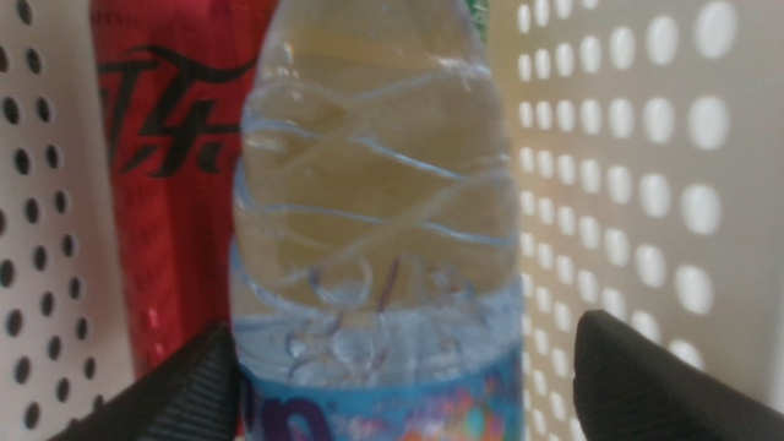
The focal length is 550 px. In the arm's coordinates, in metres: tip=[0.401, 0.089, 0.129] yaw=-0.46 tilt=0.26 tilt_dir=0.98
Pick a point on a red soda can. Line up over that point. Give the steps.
Red soda can: at (173, 161)
Spot straight below the gripper: (415, 356)
Offset right in the image: about -0.054 m
Offset up in the image: about 0.044 m
Image right, in the arm's axes = (cos(yaw), sin(yaw)) = (cos(-0.46), sin(-0.46)) = (0.896, -0.444)
Image up, in the arm's axes = (-sin(yaw), cos(yaw)) = (0.444, 0.896)
Move = offset right * image right + offset up * image up = -0.054 * (0.896, -0.444) + 0.044 * (0.444, 0.896) = (-0.029, 0.063) m
New position = tip + move = (0.401, 0.089) + (-0.029, 0.063) = (0.372, 0.152) m
Distance to move = sqrt((-0.029)^2 + 0.063^2) = 0.069 m
Lined up before moving (within 0.02 m)? 0.069 >= 0.02, so no
